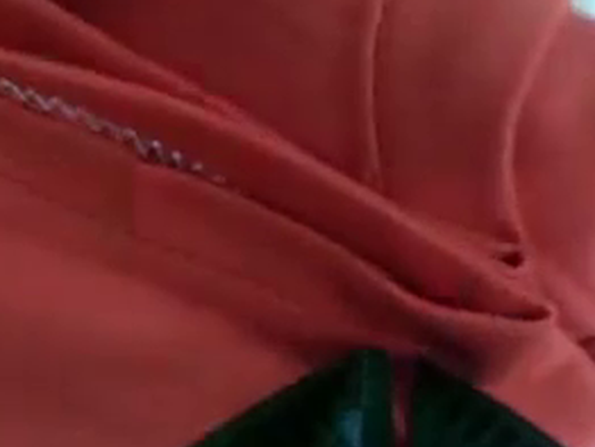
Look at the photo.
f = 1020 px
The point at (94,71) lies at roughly 0.129 m from the camera.
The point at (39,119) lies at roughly 0.130 m from the camera.
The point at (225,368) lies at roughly 0.134 m from the camera.
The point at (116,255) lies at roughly 0.134 m from the camera.
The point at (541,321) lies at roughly 0.127 m from the camera.
